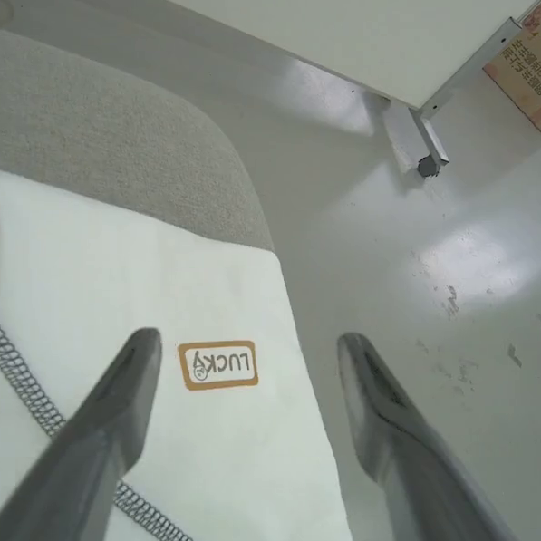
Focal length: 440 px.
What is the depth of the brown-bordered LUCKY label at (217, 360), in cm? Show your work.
True span ~ 2.0 cm
Opposite edges: (216, 341), (220, 387)
Apparent span = sqrt((220 - 216)**2 + (387 - 341)**2) = 46 px
Distance from the camera = focal length * true span / apparent span = 440 * 2.0 / 46 = 19.1 cm
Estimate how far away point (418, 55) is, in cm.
105.6
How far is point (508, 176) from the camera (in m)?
1.559
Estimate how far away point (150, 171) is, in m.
0.255
